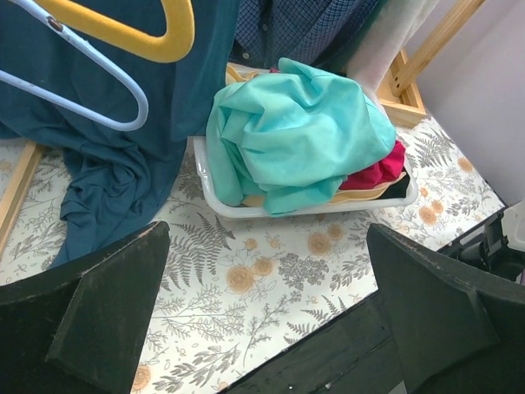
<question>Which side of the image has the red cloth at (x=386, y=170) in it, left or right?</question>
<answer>Right</answer>
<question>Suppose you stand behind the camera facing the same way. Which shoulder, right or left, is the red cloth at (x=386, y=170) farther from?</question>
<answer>Left</answer>
